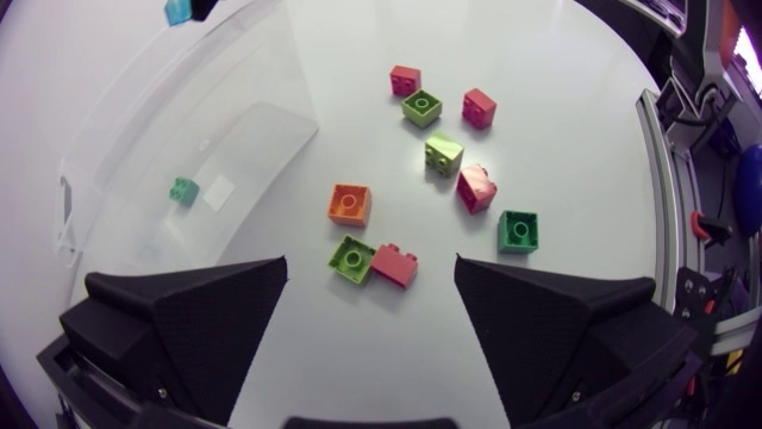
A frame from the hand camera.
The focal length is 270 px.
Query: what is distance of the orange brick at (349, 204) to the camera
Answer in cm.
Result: 24.2 centimeters from the camera.
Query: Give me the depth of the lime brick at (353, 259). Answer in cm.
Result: Looks like 22.1 centimeters.
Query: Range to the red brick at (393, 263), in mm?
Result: It's about 194 millimeters away.
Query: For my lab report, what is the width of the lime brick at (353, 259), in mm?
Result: It measures about 32 millimeters.
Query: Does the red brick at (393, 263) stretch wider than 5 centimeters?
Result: No.
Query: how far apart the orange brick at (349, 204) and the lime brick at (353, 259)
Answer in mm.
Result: About 50 millimeters apart.
